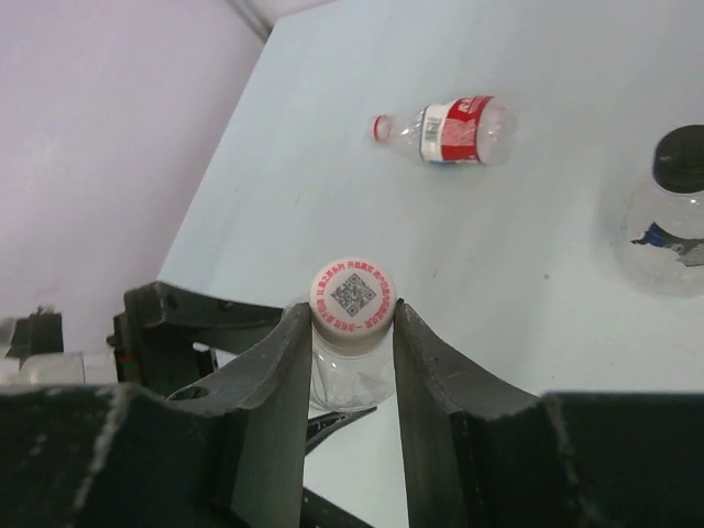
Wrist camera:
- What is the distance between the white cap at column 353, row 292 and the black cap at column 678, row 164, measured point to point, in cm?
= 18
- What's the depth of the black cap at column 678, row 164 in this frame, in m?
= 0.21
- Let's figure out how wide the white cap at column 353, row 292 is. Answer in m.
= 0.03
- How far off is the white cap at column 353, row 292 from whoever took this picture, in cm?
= 13
